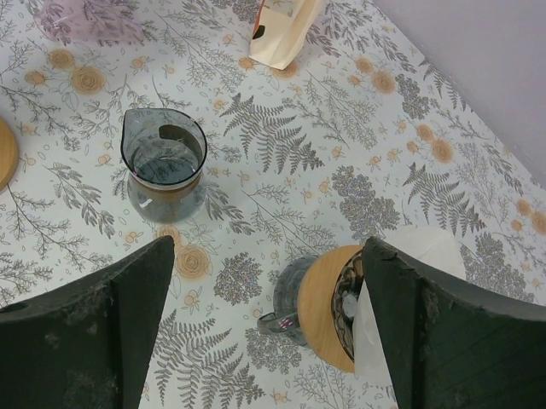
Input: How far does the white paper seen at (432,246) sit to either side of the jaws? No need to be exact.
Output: 13 cm to the right, approximately.
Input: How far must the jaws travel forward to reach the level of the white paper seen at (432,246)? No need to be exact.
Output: It's 6 cm.
